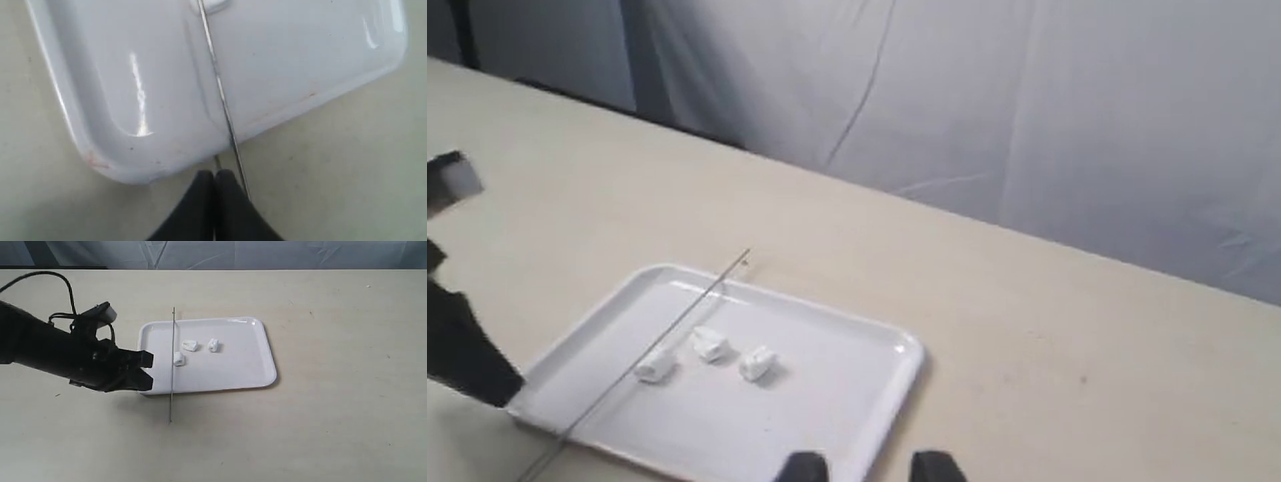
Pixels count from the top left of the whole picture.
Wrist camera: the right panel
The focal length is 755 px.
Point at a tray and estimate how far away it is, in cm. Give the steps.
Position in the image: (847, 384)
Endpoints: (564, 338), (887, 435)
Span in pixels = sqrt((887 - 564)^2 + (435 - 338)^2) = 337 px
Real span ≈ 25.7 cm
Depth = focal length * real span / span in pixels = 755 * 25.7 / 337 = 57.6 cm
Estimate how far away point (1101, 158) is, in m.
0.780
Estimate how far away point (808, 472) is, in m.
0.106
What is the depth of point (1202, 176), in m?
0.738
